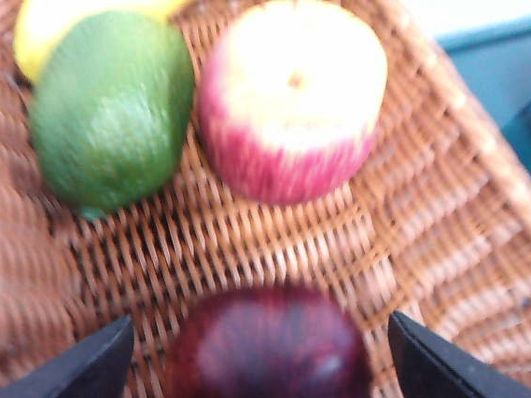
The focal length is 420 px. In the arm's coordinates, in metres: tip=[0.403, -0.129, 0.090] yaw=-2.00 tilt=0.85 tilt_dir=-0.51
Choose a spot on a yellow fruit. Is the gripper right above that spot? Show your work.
Yellow fruit: pixel (50, 27)
Going straight down, the gripper lands at: (266, 325)
Error right in the picture ≈ -0.086 m
Error up in the picture ≈ 0.120 m
Picture right, in the arm's axes = (cos(yaw), sin(yaw)) = (cos(-2.00), sin(-2.00)) = (-0.416, -0.909)
Picture up, in the arm's axes = (-sin(yaw), cos(yaw)) = (0.909, -0.416)
Move = error right * picture right + error up * picture up = -0.086 * (-0.416, -0.909) + 0.120 * (0.909, -0.416) = (0.145, 0.028) m
Target = tip + move = (0.403, -0.129) + (0.145, 0.028) = (0.548, -0.101) m
Distance to move = sqrt(0.145^2 + 0.028^2) = 0.148 m
Lined up (within 0.02 m)? 0.148 >= 0.02, so no
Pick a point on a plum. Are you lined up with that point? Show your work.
Plum: pixel (270, 367)
Going straight down, the gripper lands at: (266, 325)
Error right in the picture ≈ 0.000 m
Error up in the picture ≈ -0.013 m
Picture right, in the arm's axes = (cos(yaw), sin(yaw)) = (cos(-2.00), sin(-2.00)) = (-0.416, -0.909)
Picture up, in the arm's axes = (-sin(yaw), cos(yaw)) = (0.909, -0.416)
Move = error right * picture right + error up * picture up = 0.000 * (-0.416, -0.909) + (-0.013) * (0.909, -0.416) = (-0.012, 0.005) m
Target = tip + move = (0.403, -0.129) + (-0.012, 0.005) = (0.391, -0.124) m
Distance to move = sqrt((-0.012)^2 + 0.005^2) = 0.013 m
Lined up (within 0.02 m)? 0.013 < 0.02, so yes
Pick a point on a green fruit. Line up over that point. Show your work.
Green fruit: pixel (112, 108)
Going straight down, the gripper lands at: (266, 325)
Error right in the picture ≈ -0.053 m
Error up in the picture ≈ 0.072 m
Picture right, in the arm's axes = (cos(yaw), sin(yaw)) = (cos(-2.00), sin(-2.00)) = (-0.416, -0.909)
Picture up, in the arm's axes = (-sin(yaw), cos(yaw)) = (0.909, -0.416)
Move = error right * picture right + error up * picture up = -0.053 * (-0.416, -0.909) + 0.072 * (0.909, -0.416) = (0.087, 0.018) m
Target = tip + move = (0.403, -0.129) + (0.087, 0.018) = (0.490, -0.111) m
Distance to move = sqrt(0.087^2 + 0.018^2) = 0.089 m
Lined up before the move (within 0.02 m)? 0.089 >= 0.02, so no
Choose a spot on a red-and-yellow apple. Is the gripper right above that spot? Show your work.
Red-and-yellow apple: pixel (293, 97)
Going straight down, the gripper lands at: (266, 325)
Error right in the picture ≈ 0.008 m
Error up in the picture ≈ 0.072 m
Picture right, in the arm's axes = (cos(yaw), sin(yaw)) = (cos(-2.00), sin(-2.00)) = (-0.416, -0.909)
Picture up, in the arm's axes = (-sin(yaw), cos(yaw)) = (0.909, -0.416)
Move = error right * picture right + error up * picture up = 0.008 * (-0.416, -0.909) + 0.072 * (0.909, -0.416) = (0.062, -0.037) m
Target = tip + move = (0.403, -0.129) + (0.062, -0.037) = (0.465, -0.166) m
Distance to move = sqrt(0.062^2 + (-0.037)^2) = 0.072 m
Lined up (within 0.02 m)? 0.072 >= 0.02, so no
